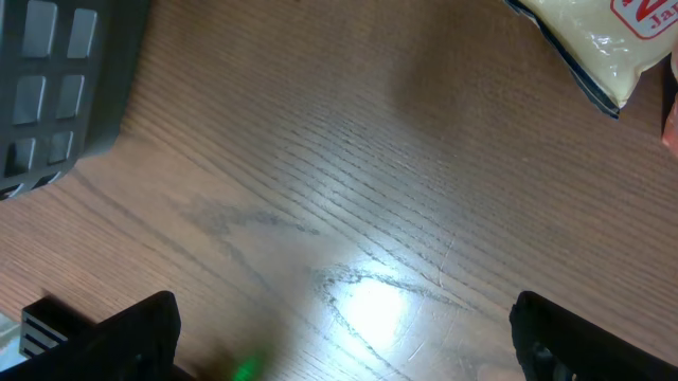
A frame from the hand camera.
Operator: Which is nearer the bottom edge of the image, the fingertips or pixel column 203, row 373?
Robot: Pixel column 203, row 373 is closer to the bottom edge than the fingertips.
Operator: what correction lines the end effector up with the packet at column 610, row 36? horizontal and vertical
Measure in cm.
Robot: 10.5 cm to the right and 6.8 cm up in the gripper's frame.
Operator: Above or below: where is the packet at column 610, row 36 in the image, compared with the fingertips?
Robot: In the image, the packet at column 610, row 36 is above the fingertips.
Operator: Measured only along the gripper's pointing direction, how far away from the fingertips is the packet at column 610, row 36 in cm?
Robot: Still 7.4 cm.
